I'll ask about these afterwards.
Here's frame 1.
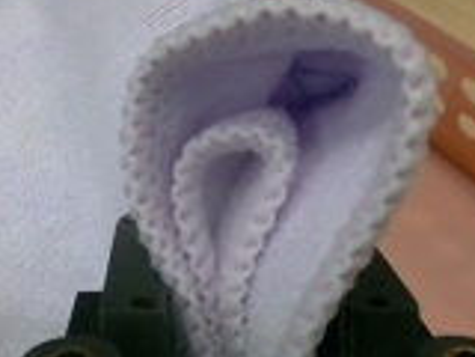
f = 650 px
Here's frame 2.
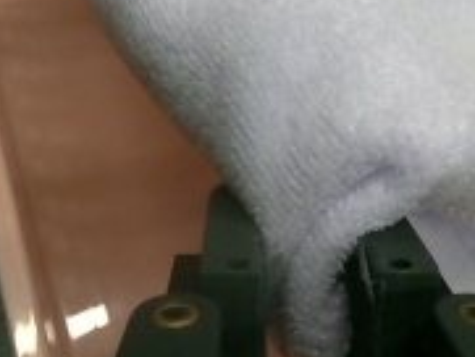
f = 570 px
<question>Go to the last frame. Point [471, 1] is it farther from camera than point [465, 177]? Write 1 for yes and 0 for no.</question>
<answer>1</answer>
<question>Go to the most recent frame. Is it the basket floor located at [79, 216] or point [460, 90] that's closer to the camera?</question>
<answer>point [460, 90]</answer>
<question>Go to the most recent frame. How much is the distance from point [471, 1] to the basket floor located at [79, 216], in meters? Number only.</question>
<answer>0.146</answer>
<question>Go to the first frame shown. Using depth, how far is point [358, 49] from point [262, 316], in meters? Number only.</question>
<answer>0.036</answer>
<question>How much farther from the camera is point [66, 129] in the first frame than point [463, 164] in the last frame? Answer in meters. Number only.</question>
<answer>0.070</answer>
